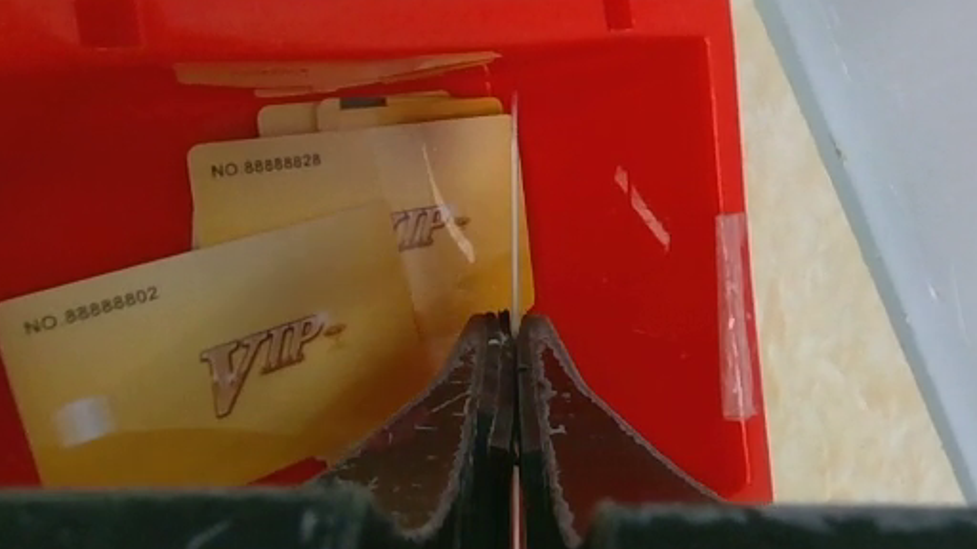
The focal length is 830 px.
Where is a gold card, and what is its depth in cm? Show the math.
Position in the image: (210, 365)
Opposite edges: (24, 419), (410, 313)
Size in pixels = √((410 − 24)² + (419 − 313)²) = 400 px
Real size ≈ 8.4 cm
Depth = focal length × real size ÷ size in pixels = 830 × 8.4 ÷ 400 = 17.4 cm
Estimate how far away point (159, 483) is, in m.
0.173
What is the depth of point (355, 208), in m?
0.198
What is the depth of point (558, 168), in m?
0.212
